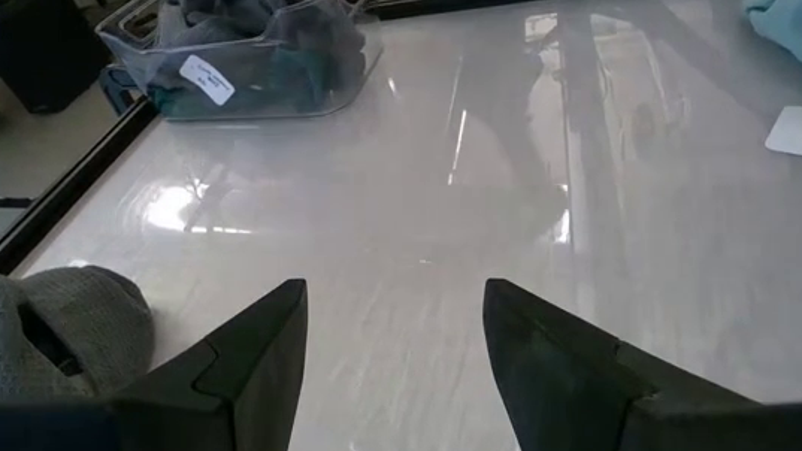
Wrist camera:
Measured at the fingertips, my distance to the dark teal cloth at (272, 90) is 38 centimeters.
